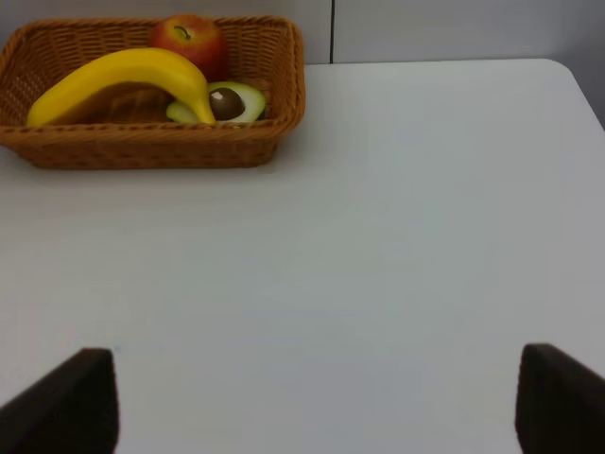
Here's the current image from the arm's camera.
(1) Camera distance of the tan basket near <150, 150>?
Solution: About 480 mm.
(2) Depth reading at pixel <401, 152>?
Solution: It's about 526 mm away.
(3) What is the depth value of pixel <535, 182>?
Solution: Its depth is about 499 mm.
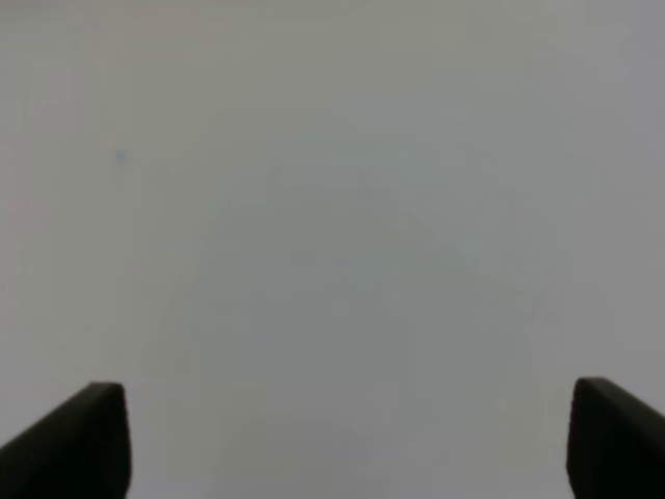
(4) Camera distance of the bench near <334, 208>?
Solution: About 389 mm.
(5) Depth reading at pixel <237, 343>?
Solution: It's about 365 mm away.
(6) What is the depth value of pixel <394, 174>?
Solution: Its depth is about 398 mm.
